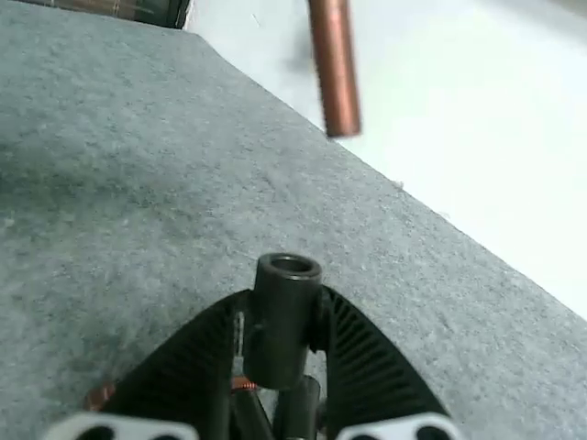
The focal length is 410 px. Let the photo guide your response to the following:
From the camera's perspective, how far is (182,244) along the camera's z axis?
26.5 cm

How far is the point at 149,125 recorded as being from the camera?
0.37 meters

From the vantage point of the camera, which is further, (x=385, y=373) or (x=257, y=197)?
(x=257, y=197)

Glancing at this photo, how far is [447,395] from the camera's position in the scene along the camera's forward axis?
9.77 inches

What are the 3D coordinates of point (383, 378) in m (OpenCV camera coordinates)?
(0.017, 0.034, 0.090)

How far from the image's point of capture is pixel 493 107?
408 mm

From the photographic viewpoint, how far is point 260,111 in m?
0.50

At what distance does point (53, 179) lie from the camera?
269 millimetres

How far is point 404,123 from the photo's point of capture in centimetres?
46.9

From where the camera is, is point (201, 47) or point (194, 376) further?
point (201, 47)

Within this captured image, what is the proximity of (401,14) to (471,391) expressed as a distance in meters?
0.38

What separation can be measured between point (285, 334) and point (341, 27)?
3.13 inches

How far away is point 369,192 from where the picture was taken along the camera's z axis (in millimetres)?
437

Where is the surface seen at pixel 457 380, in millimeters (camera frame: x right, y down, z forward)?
(96, 101, 262)

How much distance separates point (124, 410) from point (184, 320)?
147mm

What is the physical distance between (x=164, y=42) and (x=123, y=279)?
463 millimetres

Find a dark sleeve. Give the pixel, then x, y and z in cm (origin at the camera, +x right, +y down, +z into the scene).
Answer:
[282, 316], at (-0.6, 2.7, 11.5)

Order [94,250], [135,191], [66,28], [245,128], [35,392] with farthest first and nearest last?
[66,28]
[245,128]
[135,191]
[94,250]
[35,392]
